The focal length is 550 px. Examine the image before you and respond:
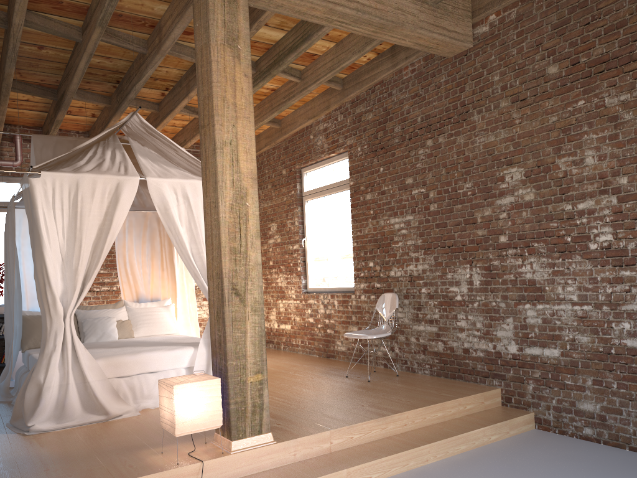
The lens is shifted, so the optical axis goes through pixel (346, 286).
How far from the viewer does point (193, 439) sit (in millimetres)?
3941

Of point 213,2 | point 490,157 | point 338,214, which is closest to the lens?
point 213,2

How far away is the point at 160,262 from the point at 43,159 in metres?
2.30

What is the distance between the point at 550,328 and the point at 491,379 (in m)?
0.83

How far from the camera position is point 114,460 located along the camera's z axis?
356 centimetres

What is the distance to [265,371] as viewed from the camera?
374cm

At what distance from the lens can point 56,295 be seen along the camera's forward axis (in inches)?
177

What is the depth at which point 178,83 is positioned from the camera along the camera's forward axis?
21.0ft

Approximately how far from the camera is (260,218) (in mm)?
8887

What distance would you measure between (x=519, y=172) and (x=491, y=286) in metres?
1.05

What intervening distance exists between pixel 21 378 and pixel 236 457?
3310mm

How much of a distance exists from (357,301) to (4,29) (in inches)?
178

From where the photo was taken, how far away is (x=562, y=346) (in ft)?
14.8

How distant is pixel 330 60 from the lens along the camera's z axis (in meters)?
5.91

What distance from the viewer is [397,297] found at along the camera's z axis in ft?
19.7

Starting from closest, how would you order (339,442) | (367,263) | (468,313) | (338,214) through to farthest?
1. (339,442)
2. (468,313)
3. (367,263)
4. (338,214)

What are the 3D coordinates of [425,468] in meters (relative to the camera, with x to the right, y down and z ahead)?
(0.58, 1.31, 3.95)

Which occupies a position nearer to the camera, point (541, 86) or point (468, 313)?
point (541, 86)

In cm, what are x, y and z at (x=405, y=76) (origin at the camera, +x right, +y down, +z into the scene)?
(64, -225, 590)

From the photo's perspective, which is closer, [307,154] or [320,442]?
[320,442]

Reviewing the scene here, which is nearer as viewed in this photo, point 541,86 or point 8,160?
point 541,86

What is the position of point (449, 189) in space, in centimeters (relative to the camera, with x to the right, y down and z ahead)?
(103, -96, 546)

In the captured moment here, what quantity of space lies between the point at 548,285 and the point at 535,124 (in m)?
1.36
